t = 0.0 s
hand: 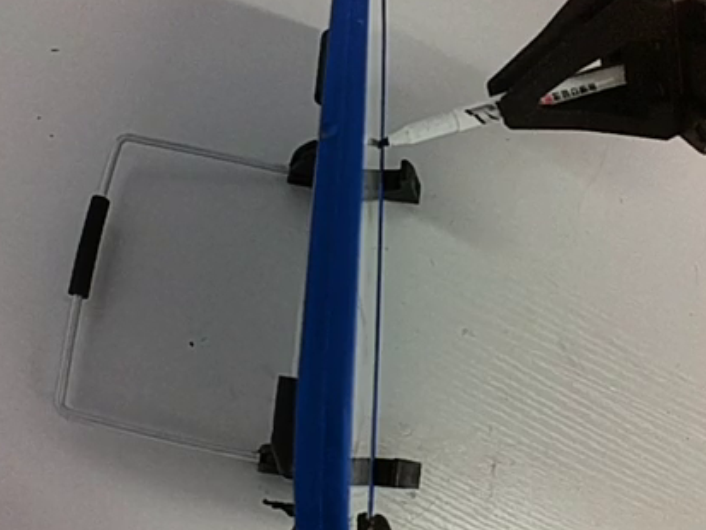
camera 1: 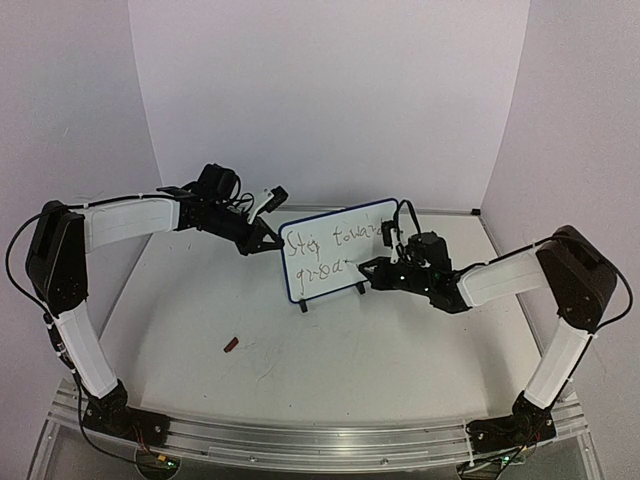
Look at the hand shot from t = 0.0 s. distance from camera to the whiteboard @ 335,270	6 cm
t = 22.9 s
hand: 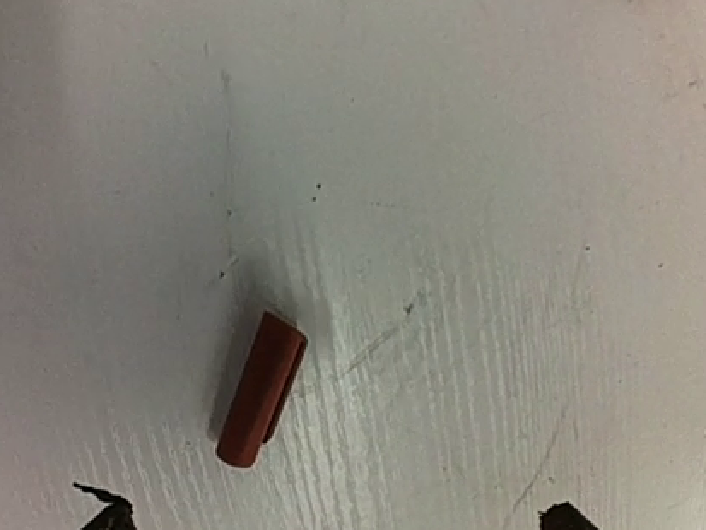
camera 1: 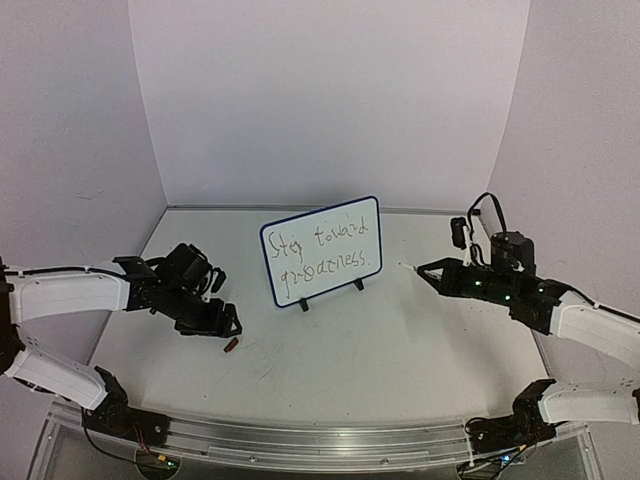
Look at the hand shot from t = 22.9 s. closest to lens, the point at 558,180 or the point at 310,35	the point at 310,35
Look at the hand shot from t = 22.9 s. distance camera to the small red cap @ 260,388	15 cm
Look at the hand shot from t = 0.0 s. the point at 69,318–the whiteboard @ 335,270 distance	26 cm
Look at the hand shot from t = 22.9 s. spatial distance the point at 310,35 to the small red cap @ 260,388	10 cm
